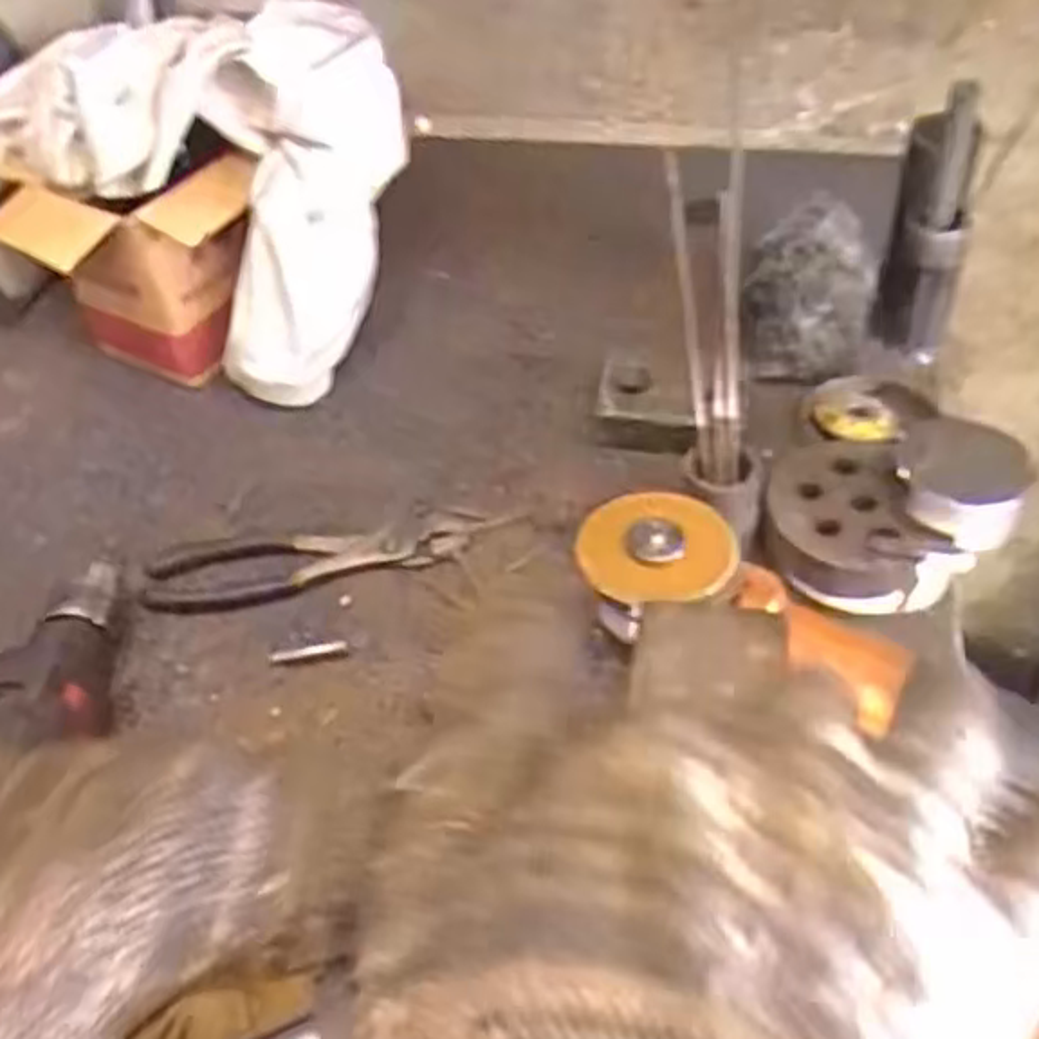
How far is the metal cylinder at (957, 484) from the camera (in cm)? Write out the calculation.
Opposite edges: (965, 418), (966, 551)
True span across the view: about 7.5 cm
Span in the image = sqrt((966 - 965)^2 + (551 - 418)^2) = 133 px
Focal length: about 1080 px
Depth = focal length * true span / span in the image = 1080 * 7.5 / 133 = 60.9 cm
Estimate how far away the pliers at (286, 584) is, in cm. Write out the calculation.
Opposite edges: (144, 575), (461, 550)
True span across the view: about 20.2 cm
Span in the image = sqrt((461 - 144)^2 + (575 - 550)^2) = 318 px
Depth = focal length * true span / span in the image = 1080 * 20.2 / 318 = 68.6 cm
